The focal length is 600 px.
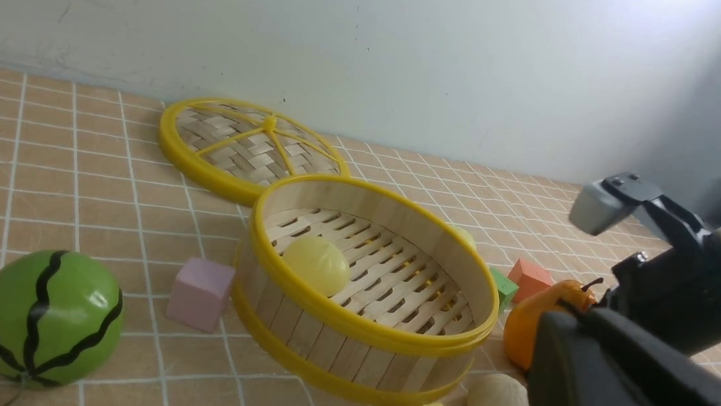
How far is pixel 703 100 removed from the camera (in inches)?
44.75

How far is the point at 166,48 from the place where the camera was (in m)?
0.705

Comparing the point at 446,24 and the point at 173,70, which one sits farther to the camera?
the point at 446,24

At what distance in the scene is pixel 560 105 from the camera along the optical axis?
39.60 inches

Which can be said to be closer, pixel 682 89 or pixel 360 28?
pixel 360 28

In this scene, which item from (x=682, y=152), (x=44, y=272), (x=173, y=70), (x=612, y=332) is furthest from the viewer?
(x=682, y=152)

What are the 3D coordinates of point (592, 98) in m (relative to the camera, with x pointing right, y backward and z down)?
(0.393, -1.026, -0.177)

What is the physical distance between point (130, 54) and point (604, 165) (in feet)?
2.807

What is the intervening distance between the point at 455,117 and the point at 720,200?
788 millimetres

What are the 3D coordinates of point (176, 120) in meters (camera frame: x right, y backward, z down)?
(-0.202, -0.655, -0.091)

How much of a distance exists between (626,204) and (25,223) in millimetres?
420

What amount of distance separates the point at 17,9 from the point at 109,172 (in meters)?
0.227

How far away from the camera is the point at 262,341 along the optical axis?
0.441 metres

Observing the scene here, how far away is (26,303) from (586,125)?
959 mm

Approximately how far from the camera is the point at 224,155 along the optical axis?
622 mm

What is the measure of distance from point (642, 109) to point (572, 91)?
181mm

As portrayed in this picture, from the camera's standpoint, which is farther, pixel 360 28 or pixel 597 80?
pixel 597 80

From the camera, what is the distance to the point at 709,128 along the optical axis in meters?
1.190

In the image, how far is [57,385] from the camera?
34.4 centimetres

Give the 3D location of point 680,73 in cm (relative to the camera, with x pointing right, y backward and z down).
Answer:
(56.2, -107.2, -22.8)

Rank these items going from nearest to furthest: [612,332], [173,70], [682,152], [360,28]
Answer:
[612,332] < [173,70] < [360,28] < [682,152]

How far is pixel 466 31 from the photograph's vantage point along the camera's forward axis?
2.794 feet

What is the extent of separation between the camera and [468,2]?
826mm
